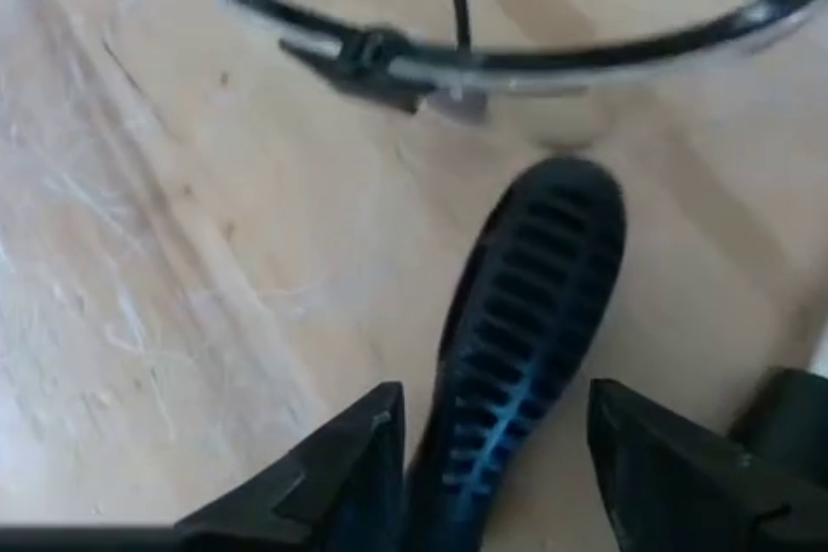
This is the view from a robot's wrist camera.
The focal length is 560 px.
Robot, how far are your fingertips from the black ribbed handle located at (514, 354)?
1.3 centimetres.
